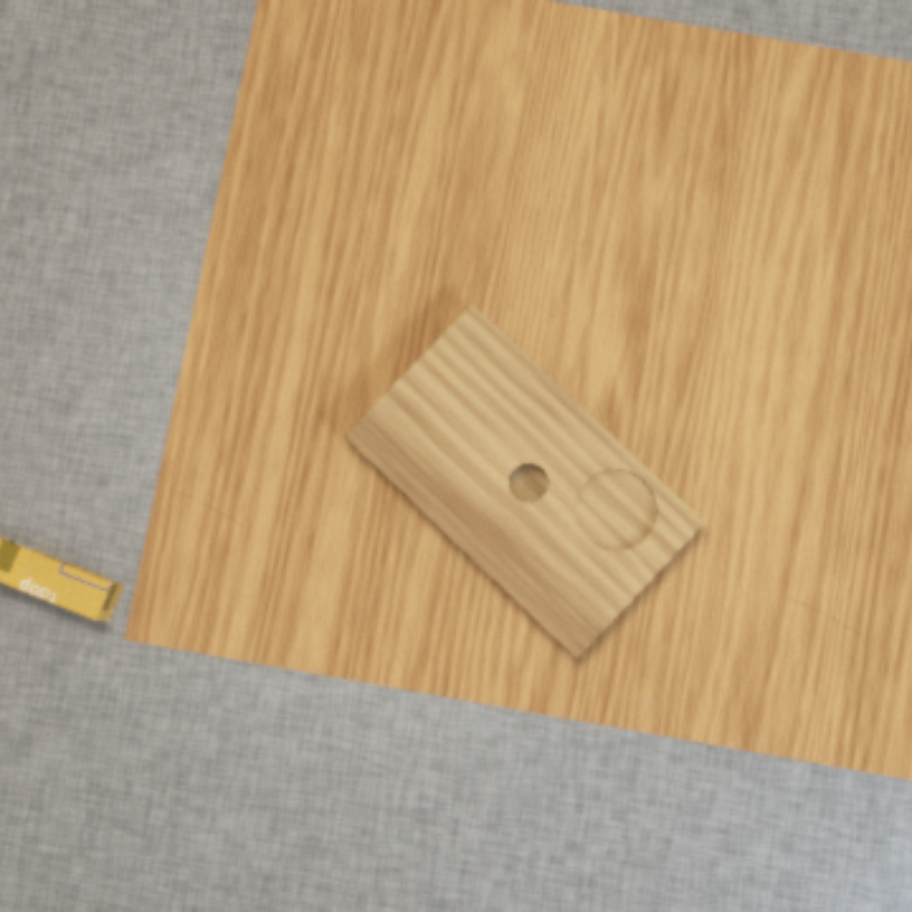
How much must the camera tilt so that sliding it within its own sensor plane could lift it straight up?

82 deg.

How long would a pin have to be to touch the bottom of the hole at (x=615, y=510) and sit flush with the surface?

0.004 metres.

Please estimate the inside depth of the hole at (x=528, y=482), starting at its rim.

0.014 metres.

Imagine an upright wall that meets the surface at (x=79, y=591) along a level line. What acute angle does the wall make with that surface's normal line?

0 deg.

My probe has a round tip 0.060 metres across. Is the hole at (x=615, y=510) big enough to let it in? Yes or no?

No.

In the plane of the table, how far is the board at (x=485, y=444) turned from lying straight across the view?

44 deg.

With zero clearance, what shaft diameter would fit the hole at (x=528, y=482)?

0.020 metres.

